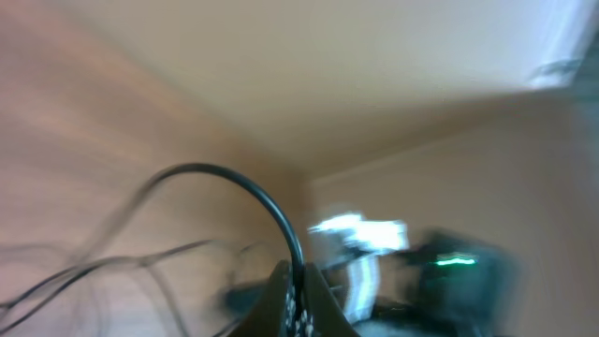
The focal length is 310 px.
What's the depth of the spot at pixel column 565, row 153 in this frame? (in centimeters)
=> ~78.0 centimeters
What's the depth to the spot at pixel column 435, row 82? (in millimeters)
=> ~696 millimeters
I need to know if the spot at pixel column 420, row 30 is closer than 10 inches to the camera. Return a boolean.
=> False
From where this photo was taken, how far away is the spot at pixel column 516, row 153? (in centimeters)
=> ~83.2 centimeters
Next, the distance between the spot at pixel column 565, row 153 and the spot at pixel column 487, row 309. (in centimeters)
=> ~79.6 centimeters
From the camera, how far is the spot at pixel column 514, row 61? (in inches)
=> ~26.5 inches
